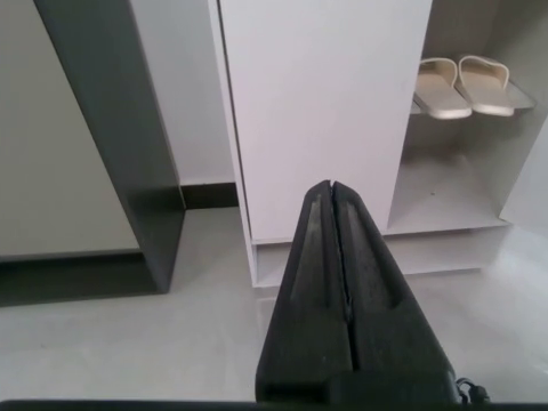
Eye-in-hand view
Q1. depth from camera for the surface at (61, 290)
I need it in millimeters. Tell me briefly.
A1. It's about 717 millimeters away.

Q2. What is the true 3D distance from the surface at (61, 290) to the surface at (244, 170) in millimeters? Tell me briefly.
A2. roughly 434 millimeters

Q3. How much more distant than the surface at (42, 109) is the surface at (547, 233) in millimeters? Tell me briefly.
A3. The surface at (547, 233) sits 131 millimeters further back.

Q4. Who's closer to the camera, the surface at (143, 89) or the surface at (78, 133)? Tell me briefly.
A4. It looks like the surface at (78, 133) is nearer.

